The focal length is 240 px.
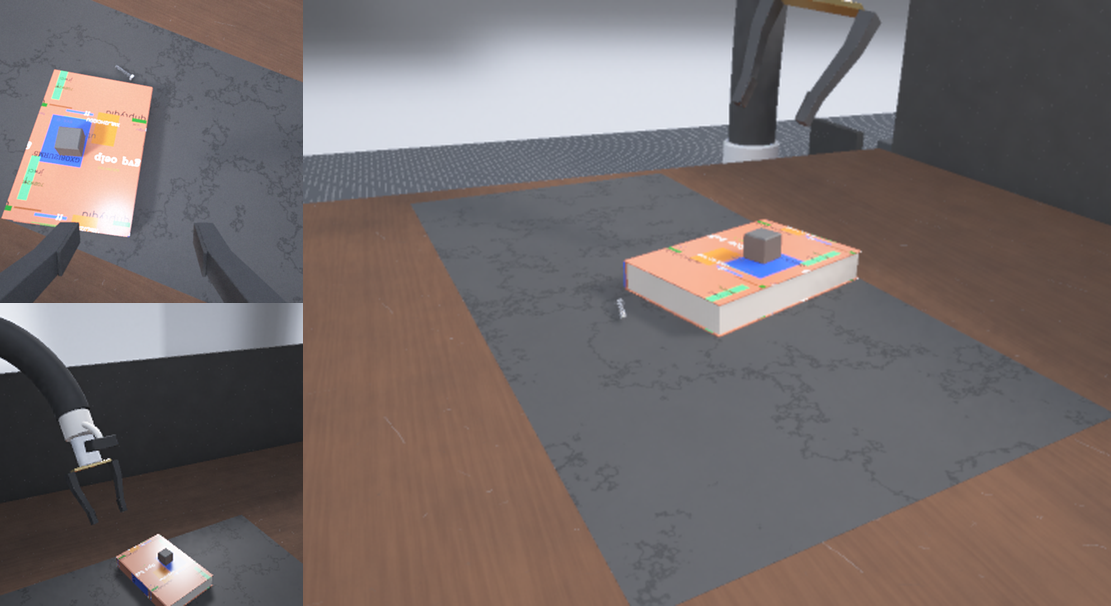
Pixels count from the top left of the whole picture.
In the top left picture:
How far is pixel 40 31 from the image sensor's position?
14.20 inches

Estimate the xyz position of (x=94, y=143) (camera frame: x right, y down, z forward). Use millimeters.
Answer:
(-64, -9, 276)

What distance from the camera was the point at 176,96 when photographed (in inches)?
13.55

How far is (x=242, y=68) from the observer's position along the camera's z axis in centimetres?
37.7

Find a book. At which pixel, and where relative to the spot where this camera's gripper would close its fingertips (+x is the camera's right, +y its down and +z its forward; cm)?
(101, 164), offset (-4.5, -3.3, 12.4)

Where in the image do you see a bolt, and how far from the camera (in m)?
[125, 73], 0.343 m

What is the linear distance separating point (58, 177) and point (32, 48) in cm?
20.8

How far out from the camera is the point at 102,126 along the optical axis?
285 millimetres

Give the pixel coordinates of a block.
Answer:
(70, 141)

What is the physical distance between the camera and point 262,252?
279 millimetres

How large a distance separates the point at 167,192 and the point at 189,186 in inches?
1.13

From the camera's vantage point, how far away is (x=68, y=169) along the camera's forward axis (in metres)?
0.262

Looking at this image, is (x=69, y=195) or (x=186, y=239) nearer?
(x=69, y=195)

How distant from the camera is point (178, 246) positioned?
0.271 m

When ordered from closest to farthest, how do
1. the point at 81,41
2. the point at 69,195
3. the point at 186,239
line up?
the point at 69,195 → the point at 186,239 → the point at 81,41

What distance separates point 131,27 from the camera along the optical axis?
0.383m

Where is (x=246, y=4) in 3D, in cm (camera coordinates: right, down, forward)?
(17.0, -26.2, 43.3)

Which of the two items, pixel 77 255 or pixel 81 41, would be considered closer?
pixel 77 255

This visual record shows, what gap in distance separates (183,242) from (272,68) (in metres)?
0.302

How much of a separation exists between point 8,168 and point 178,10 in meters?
0.354
